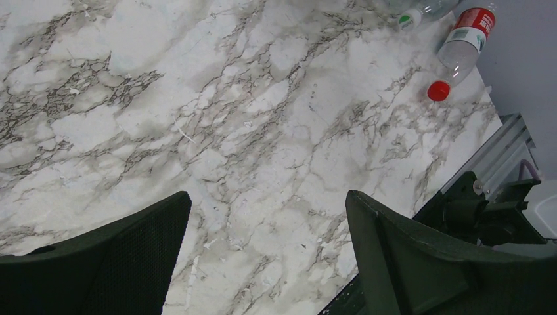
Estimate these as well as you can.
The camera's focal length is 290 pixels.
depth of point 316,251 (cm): 40.3
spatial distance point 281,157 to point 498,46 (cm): 52.5
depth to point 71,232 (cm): 28.9
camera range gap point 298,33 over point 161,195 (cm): 8.7
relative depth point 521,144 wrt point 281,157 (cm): 23.3
